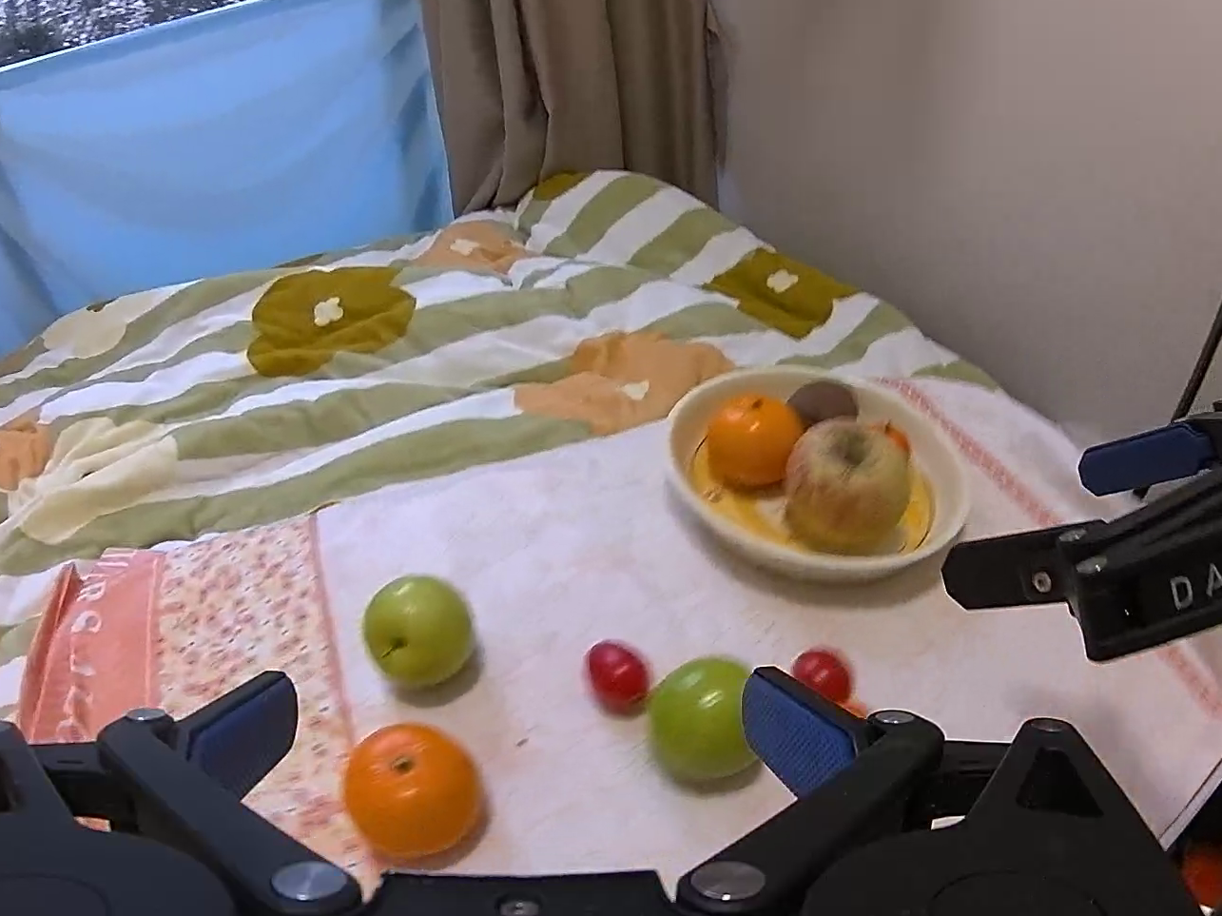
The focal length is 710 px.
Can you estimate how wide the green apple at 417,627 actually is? about 2.0 in
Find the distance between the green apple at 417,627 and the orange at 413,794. about 3.3 in
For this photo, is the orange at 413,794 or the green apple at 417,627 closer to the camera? the orange
